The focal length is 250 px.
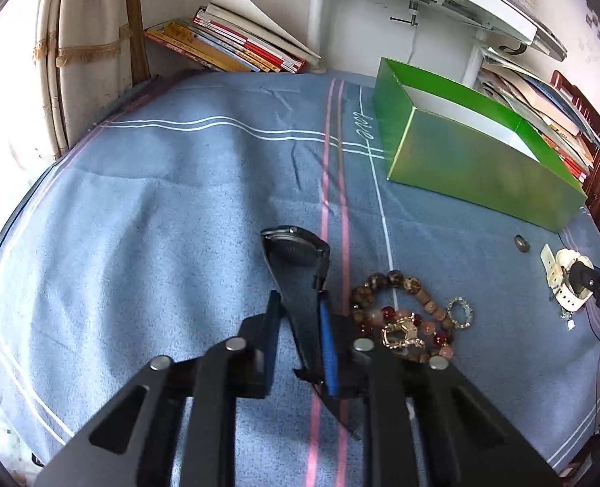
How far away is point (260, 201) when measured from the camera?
173 millimetres

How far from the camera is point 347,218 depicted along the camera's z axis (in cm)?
17.2

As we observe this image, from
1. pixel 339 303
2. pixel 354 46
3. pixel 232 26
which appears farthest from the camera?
pixel 354 46

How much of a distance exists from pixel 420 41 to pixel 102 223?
2.096 feet

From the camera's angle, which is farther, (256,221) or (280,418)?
(256,221)

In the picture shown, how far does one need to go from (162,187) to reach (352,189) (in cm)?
15.7

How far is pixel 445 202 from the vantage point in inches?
7.67

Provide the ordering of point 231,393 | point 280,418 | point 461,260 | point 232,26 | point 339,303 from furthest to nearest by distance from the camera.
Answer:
point 232,26
point 461,260
point 339,303
point 280,418
point 231,393

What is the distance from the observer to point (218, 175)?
7.30 inches

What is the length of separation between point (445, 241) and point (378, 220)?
0.191ft

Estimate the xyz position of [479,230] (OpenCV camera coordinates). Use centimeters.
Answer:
(16.1, -1.0, 17.9)

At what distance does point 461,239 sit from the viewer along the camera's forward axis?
0.171 meters

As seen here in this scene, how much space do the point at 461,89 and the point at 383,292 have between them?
340mm

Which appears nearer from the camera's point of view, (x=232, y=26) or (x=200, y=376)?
(x=200, y=376)

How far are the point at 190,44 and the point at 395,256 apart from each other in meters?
0.461

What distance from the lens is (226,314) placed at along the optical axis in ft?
0.414

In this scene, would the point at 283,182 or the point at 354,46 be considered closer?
the point at 283,182

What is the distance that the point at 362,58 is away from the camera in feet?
1.395

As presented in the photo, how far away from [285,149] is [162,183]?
0.377 ft

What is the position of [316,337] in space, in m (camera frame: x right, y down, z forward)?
(0.009, 0.049, 0.122)

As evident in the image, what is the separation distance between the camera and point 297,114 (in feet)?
0.857

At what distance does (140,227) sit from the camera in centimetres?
15.4

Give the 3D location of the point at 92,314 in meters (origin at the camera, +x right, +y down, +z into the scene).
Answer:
(-0.130, 0.046, 0.111)
